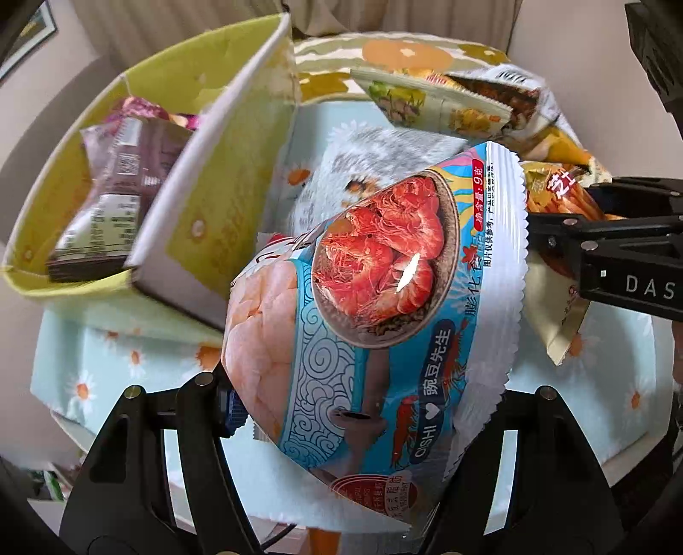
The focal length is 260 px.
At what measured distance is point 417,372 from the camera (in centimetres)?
6.1

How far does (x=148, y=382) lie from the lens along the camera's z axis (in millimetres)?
184

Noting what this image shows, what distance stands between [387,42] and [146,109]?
0.90 meters

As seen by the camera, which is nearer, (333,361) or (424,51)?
(333,361)

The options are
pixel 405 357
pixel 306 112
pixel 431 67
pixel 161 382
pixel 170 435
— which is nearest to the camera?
pixel 405 357

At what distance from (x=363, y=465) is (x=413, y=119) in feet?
0.72

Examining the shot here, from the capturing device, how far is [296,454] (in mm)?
69

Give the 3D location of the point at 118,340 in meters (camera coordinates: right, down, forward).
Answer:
(-0.244, 0.084, 0.205)

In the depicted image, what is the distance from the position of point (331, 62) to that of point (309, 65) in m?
0.07

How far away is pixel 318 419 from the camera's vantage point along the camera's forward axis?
0.219ft

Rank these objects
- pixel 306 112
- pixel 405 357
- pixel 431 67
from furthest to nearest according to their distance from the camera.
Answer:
1. pixel 431 67
2. pixel 306 112
3. pixel 405 357

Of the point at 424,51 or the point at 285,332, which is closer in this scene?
the point at 285,332

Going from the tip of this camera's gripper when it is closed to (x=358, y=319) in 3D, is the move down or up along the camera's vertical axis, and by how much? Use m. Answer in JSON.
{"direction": "up", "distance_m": 0.021}

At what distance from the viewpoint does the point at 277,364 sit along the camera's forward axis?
0.07 meters

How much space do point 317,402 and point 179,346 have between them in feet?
0.62

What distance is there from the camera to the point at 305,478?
13.9 centimetres

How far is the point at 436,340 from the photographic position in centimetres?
6.0

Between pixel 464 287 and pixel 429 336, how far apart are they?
0.01 meters

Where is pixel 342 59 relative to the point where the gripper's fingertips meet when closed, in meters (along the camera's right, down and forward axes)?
(0.012, -0.715, 0.553)

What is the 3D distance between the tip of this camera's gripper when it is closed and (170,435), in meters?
0.17

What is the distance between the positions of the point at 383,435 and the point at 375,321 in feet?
0.11

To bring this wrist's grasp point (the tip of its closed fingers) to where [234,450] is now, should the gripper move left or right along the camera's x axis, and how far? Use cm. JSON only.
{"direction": "left", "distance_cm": 7.8}

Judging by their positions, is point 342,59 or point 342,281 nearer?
point 342,281

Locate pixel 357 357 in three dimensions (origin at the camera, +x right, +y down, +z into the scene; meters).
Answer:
(0.005, 0.024, 0.065)

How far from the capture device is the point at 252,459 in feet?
0.48

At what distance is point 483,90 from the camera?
0.14m

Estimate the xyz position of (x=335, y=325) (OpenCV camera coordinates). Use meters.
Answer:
(-0.001, 0.016, 0.067)
